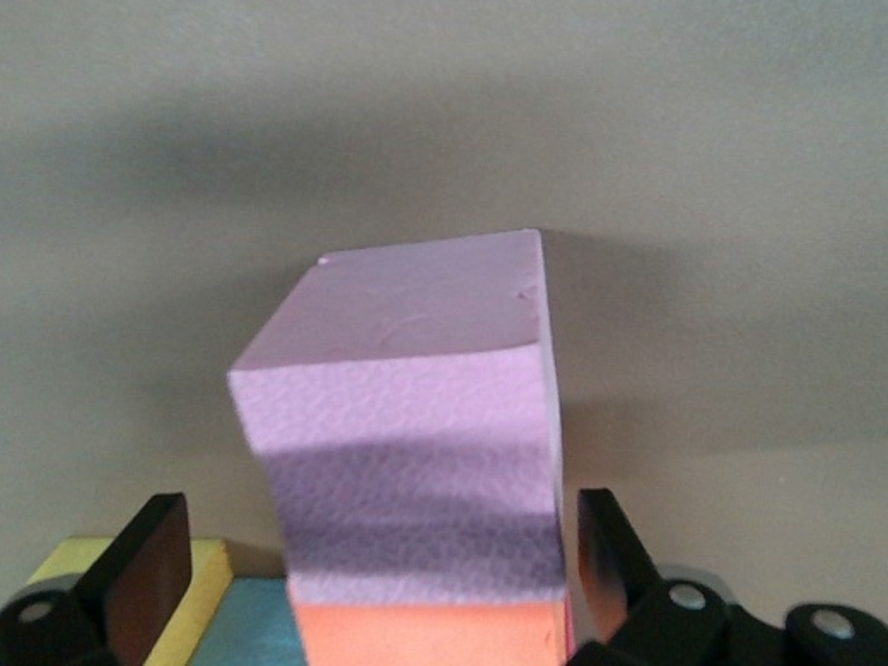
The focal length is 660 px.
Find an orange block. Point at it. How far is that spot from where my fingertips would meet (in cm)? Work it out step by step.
Where the fingertips would meet: pixel (385, 499), depth ≈ 16.4 cm
Orange block: pixel (521, 632), depth ≈ 14.0 cm
Forward = object depth − fingertip depth = 14.0 − 16.4 = -2.4 cm
Right of the fingertips ≈ 3.0 cm
Down from the fingertips ≈ 2.0 cm
Total distance = √(forward² + right² + down²) = √((-2.4)² + 3.0² + 2.0²) = 4.3 cm
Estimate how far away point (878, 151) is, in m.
0.152
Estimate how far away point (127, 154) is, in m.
0.182
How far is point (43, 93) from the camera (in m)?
0.180
